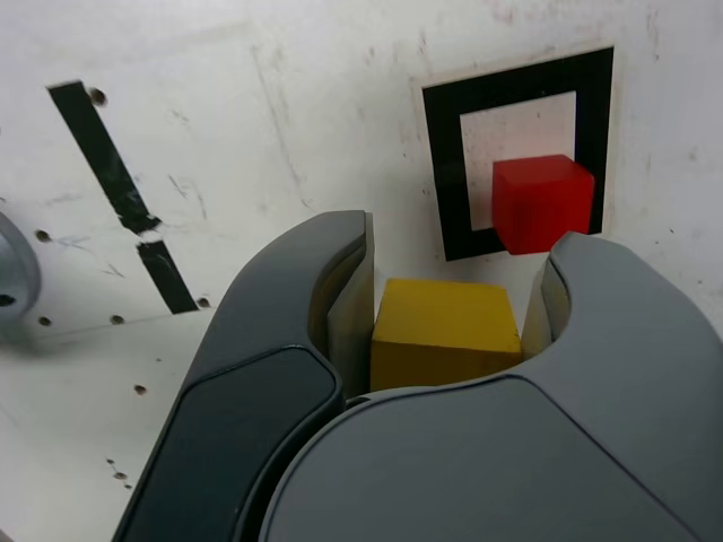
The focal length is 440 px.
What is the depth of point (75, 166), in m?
0.25
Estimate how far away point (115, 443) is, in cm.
38.1
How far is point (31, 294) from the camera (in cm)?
28.9
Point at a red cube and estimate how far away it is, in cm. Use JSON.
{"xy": [540, 194], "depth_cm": 22.4}
